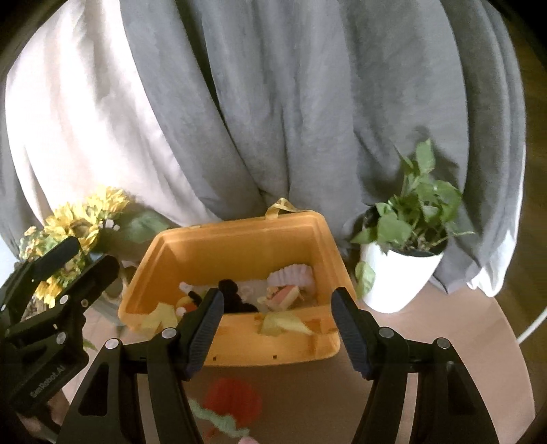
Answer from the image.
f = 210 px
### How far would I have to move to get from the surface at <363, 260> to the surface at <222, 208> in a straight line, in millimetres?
297 millimetres

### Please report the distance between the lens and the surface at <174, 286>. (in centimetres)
33.9 centimetres

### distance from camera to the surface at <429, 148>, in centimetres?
22.2 centimetres

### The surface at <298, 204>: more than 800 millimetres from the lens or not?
no

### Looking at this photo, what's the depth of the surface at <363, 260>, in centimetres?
27.9 centimetres

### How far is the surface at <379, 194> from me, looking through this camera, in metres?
0.386 metres

